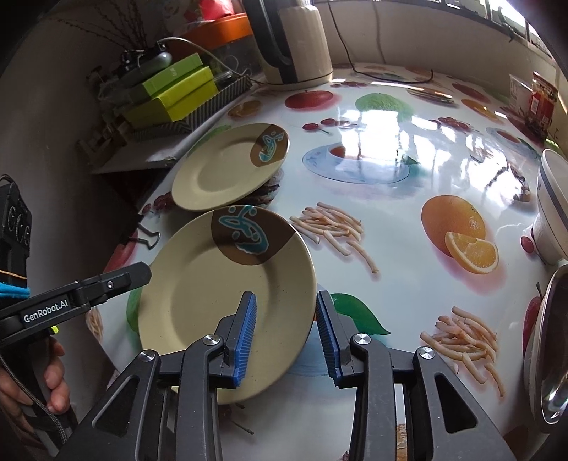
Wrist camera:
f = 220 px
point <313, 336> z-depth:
13.0 cm.
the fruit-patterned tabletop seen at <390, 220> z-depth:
15.7 cm.
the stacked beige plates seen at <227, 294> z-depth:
14.7 cm.
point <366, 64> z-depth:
40.0 cm.
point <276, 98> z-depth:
34.4 cm.
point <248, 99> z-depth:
37.8 cm.
